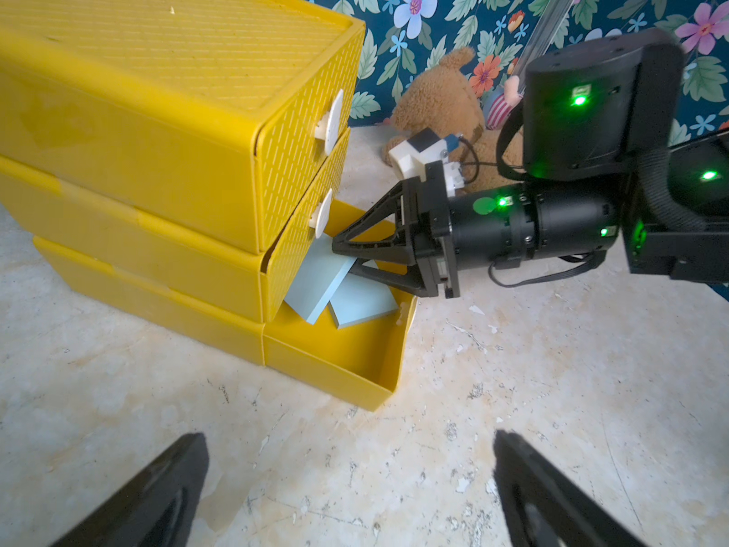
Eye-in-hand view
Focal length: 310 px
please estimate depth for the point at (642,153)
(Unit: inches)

6.7 inches.

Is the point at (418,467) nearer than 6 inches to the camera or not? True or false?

False.

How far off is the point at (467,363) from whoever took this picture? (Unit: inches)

13.6 inches.

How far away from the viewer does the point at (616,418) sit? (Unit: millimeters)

351 millimeters.

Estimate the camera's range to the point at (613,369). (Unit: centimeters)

39.3 centimeters.

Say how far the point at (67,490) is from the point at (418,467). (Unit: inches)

10.5 inches.

